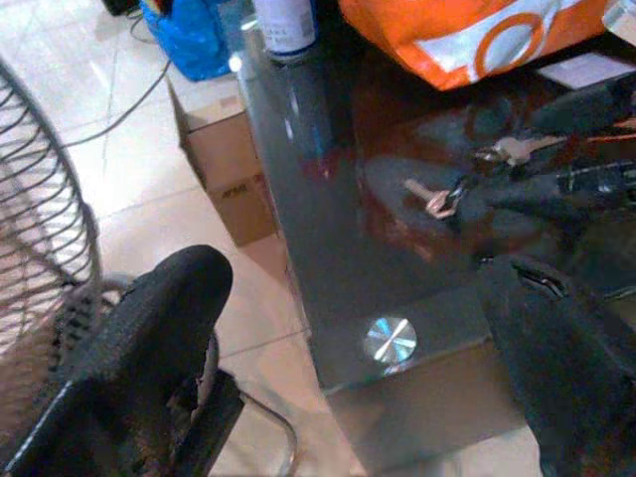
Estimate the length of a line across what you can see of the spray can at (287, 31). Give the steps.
Real size: about 5.7 cm
Opposite edges: (262, 31), (316, 31)
Apparent size = 316 - 262 = 54 px
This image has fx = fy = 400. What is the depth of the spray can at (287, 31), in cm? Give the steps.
Depth = focal length * real size / apparent size = 400 * 5.7 / 54 = 42.2 cm
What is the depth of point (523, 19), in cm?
31.0
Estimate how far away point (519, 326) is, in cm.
8.0
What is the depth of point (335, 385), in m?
0.232
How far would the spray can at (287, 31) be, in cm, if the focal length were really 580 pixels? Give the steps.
Depth = focal length * real size / apparent size = 580 * 5.7 / 54 = 61.2 cm
